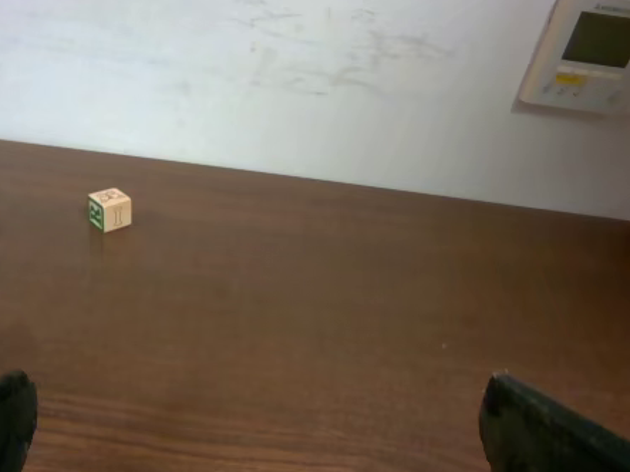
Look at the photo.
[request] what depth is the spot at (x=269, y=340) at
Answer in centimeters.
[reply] 34.9 cm
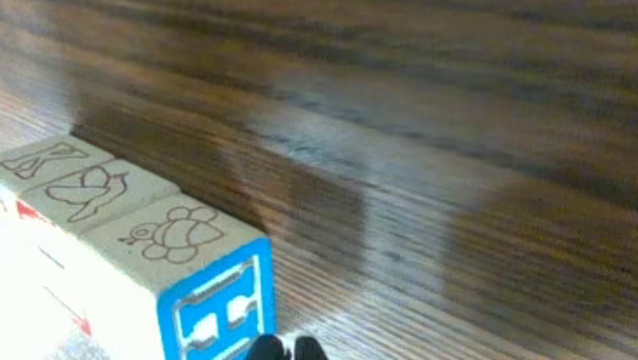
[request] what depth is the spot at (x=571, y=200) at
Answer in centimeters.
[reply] 7.7 cm
